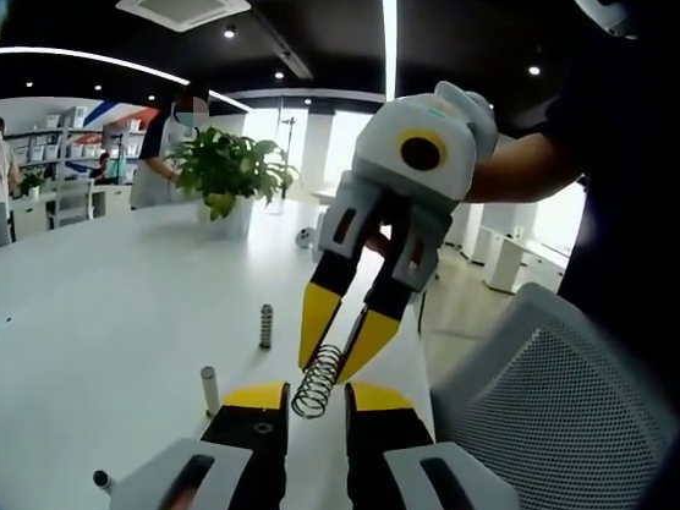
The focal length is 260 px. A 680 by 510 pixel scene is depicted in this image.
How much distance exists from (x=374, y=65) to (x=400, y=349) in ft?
14.618

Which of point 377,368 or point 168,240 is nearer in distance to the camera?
point 377,368

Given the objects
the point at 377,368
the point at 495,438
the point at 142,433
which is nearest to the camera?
the point at 142,433

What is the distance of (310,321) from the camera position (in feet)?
0.450

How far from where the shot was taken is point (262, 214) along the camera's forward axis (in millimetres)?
1151

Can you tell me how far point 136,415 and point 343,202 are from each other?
25.1cm

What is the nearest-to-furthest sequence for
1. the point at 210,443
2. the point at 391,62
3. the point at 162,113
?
the point at 210,443 → the point at 162,113 → the point at 391,62

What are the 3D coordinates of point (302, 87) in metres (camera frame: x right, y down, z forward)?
(-0.689, -3.376, 4.385)

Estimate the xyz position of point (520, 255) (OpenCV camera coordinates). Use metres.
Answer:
(2.577, -0.023, 3.044)

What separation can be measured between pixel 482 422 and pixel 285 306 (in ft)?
1.050

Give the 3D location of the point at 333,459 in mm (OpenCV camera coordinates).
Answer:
(-2, 164, 161)

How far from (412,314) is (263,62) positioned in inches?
190.49

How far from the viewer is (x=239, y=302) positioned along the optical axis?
0.377 m

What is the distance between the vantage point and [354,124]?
4736 millimetres

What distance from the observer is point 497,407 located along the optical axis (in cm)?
17.8

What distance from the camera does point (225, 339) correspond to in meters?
0.286

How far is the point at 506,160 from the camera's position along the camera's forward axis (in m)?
0.258

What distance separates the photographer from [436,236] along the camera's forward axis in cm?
16.6

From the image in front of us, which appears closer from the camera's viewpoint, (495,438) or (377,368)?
(495,438)

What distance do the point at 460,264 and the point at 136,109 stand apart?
6796 millimetres

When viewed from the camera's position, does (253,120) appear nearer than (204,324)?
No

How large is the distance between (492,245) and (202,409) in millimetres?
4239

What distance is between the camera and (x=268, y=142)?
0.677 meters
